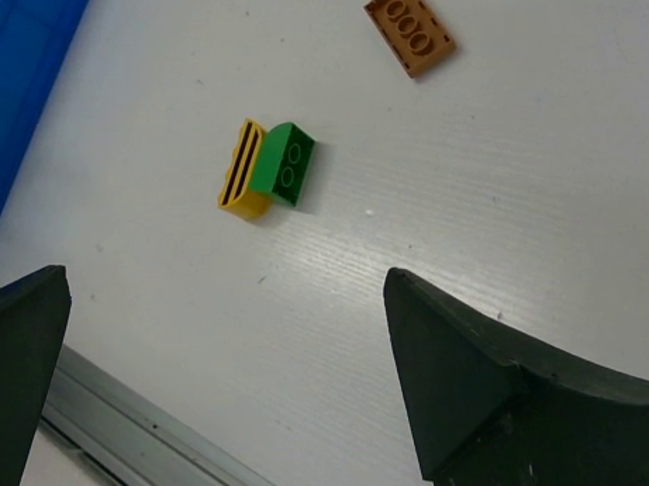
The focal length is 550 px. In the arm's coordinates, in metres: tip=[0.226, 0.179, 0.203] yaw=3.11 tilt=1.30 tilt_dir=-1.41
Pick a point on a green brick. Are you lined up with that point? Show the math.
Green brick: pixel (285, 164)
Spot straight below the gripper: (434, 351)
Error right in the picture ≈ -0.072 m
Error up in the picture ≈ 0.116 m
Picture right, in the arm's axes = (cos(yaw), sin(yaw)) = (cos(3.11), sin(3.11)) = (-1.000, 0.032)
Picture up, in the arm's axes = (-sin(yaw), cos(yaw)) = (-0.032, -1.000)
Move = error right × picture right + error up × picture up = -0.072 × (-1.000, 0.032) + 0.116 × (-0.032, -1.000) = (0.068, -0.118) m
New position = tip + move = (0.226, 0.179) + (0.068, -0.118) = (0.294, 0.061) m
Distance to move = √(0.068² + (-0.118)²) = 0.136 m
Lined up (within 0.02 m)? 0.136 ≥ 0.02, so no
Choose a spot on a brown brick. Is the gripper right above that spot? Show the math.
Brown brick: pixel (410, 26)
Spot straight below the gripper: (434, 351)
Error right in the picture ≈ 0.012 m (as if seen from straight overhead; perspective puts the point's pixel left of the landing spot)
Error up in the picture ≈ 0.196 m
Picture right, in the arm's axes = (cos(yaw), sin(yaw)) = (cos(3.11), sin(3.11)) = (-1.000, 0.032)
Picture up, in the arm's axes = (-sin(yaw), cos(yaw)) = (-0.032, -1.000)
Move = error right × picture right + error up × picture up = 0.012 × (-1.000, 0.032) + 0.196 × (-0.032, -1.000) = (-0.018, -0.196) m
New position = tip + move = (0.226, 0.179) + (-0.018, -0.196) = (0.208, -0.017) m
Distance to move = √((-0.018)² + (-0.196)²) = 0.197 m
Lined up (within 0.02 m)? 0.197 ≥ 0.02, so no
